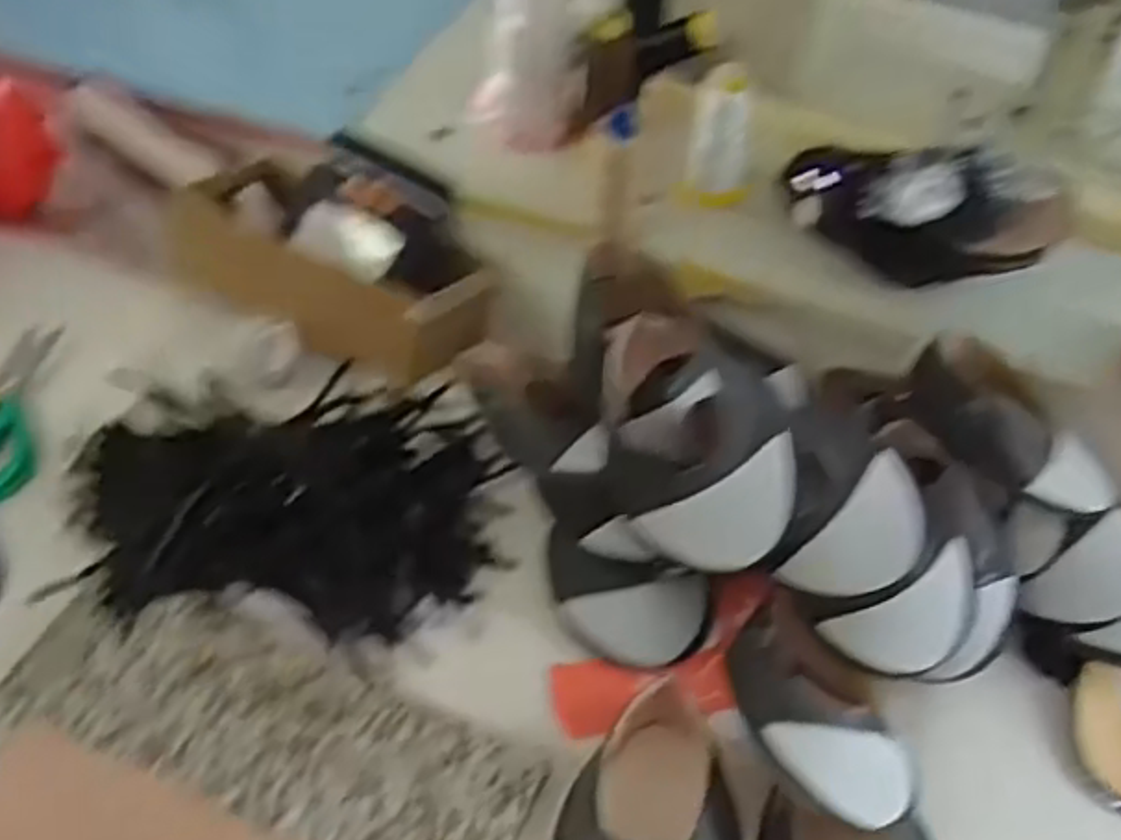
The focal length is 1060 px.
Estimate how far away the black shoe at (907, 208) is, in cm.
90.3
